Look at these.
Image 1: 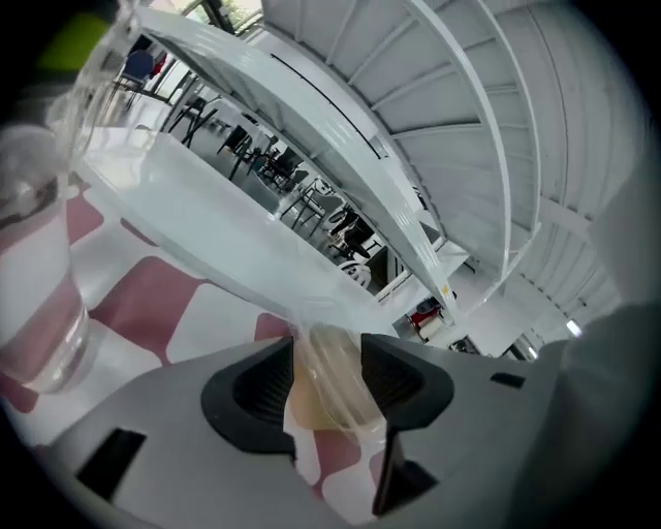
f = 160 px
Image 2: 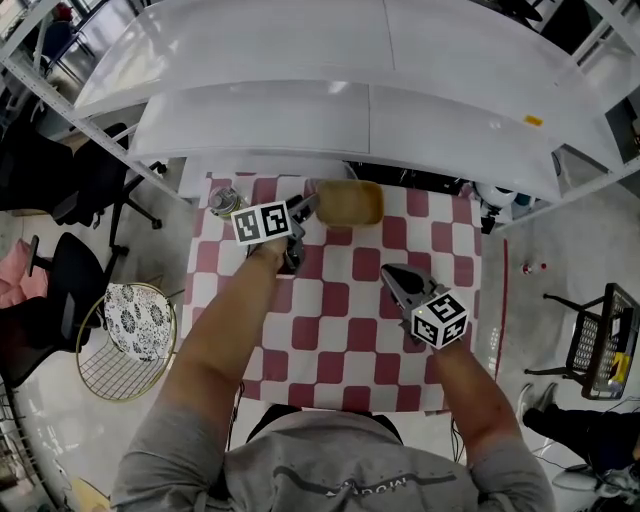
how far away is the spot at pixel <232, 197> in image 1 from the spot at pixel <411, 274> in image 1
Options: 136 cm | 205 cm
136 cm
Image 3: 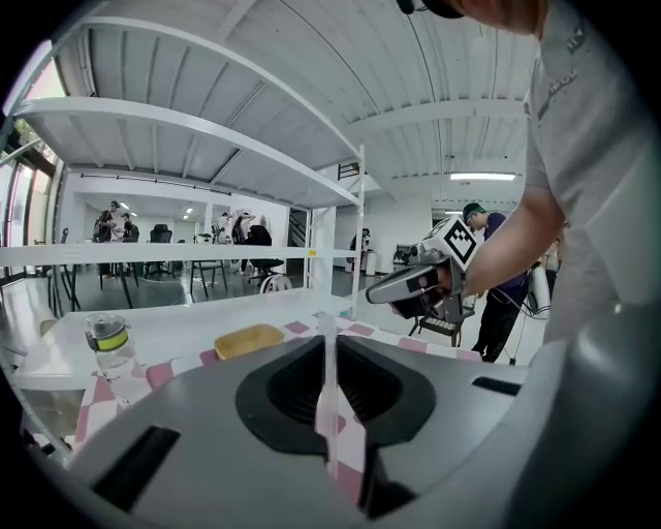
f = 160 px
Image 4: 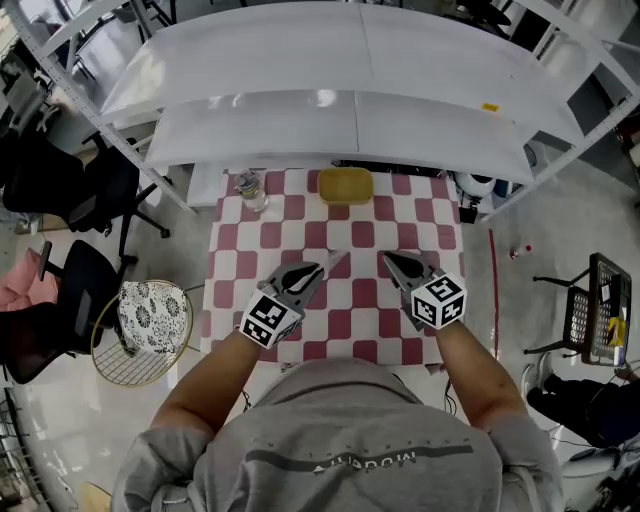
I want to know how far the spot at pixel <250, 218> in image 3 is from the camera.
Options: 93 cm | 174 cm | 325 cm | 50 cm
325 cm
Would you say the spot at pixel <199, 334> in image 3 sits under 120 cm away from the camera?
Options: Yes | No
Yes
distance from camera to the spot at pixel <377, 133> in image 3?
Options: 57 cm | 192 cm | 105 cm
192 cm
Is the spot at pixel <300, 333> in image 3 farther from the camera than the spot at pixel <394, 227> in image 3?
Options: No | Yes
No
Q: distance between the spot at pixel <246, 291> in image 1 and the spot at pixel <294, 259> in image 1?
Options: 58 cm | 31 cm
31 cm
